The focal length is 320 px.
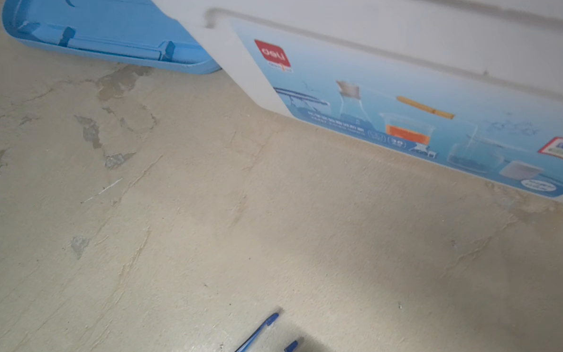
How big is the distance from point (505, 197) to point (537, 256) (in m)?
0.04

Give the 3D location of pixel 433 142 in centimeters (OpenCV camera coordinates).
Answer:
(8.7, -1.8, 17.3)

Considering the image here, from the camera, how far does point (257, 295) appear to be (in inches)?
9.12

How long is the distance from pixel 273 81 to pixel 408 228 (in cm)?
12.6

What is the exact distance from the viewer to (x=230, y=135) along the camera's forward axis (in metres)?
0.28

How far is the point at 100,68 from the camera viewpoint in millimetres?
342

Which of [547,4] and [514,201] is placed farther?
[514,201]

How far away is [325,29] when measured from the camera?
4.79 inches

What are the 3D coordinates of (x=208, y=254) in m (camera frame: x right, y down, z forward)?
(-0.052, 0.056, 0.253)

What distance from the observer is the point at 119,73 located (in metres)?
0.33

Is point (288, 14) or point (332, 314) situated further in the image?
point (332, 314)

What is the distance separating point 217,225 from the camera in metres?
0.26

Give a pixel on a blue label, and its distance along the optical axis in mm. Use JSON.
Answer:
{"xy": [435, 122], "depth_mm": 151}

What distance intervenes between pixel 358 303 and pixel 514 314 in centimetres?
10.1

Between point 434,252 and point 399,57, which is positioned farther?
point 434,252

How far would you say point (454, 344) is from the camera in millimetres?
180

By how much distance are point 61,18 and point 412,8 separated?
0.38m

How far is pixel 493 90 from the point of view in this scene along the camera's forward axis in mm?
108
